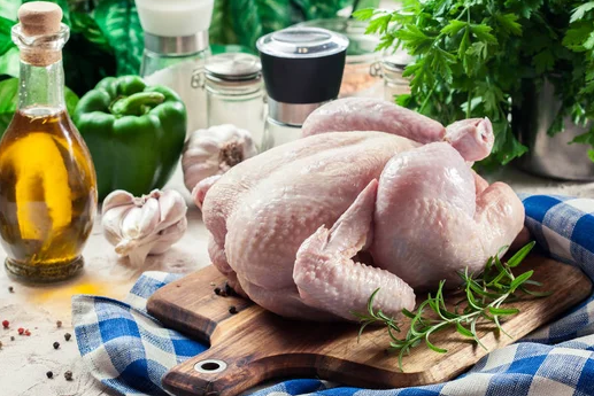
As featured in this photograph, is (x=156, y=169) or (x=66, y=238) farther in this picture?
(x=156, y=169)

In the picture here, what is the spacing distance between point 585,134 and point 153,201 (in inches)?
35.8

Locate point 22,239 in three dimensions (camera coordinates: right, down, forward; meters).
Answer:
(-0.51, 0.08, 1.98)

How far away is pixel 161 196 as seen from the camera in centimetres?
216

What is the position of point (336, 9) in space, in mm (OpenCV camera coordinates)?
(120, -578, 3246)

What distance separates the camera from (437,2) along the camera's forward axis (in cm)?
214

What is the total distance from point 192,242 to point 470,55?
0.69 m

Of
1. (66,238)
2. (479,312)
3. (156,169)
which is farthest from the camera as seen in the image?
(156,169)

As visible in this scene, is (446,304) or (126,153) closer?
(446,304)

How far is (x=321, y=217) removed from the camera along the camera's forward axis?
164 cm

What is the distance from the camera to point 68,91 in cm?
252

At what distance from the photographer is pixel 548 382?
4.75 ft

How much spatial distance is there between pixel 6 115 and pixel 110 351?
0.96m

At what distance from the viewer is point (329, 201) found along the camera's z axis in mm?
1649

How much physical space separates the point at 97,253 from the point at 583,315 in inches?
38.7

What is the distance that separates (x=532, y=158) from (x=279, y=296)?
0.99m

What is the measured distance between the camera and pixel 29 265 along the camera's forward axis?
2021 mm

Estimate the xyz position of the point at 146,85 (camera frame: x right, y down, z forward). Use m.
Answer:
(-0.35, -0.26, 2.44)

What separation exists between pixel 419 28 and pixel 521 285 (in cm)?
62

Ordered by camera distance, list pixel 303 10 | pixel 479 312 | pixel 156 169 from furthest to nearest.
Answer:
pixel 303 10
pixel 156 169
pixel 479 312

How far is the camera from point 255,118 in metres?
2.56

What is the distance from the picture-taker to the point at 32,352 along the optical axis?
5.80ft

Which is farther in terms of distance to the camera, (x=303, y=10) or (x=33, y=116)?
(x=303, y=10)
